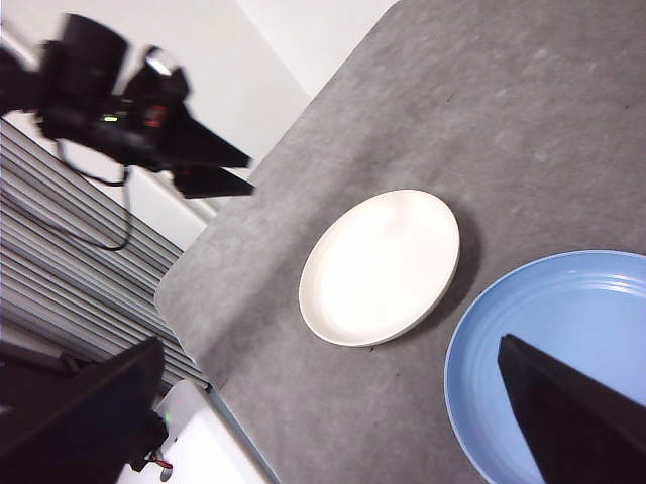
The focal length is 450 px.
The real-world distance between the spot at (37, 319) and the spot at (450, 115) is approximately 50.2 in.
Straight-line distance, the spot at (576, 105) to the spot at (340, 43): 36.2 in.
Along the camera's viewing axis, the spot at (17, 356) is 17.6 in out.
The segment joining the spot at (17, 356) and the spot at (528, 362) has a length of 19.6 in.
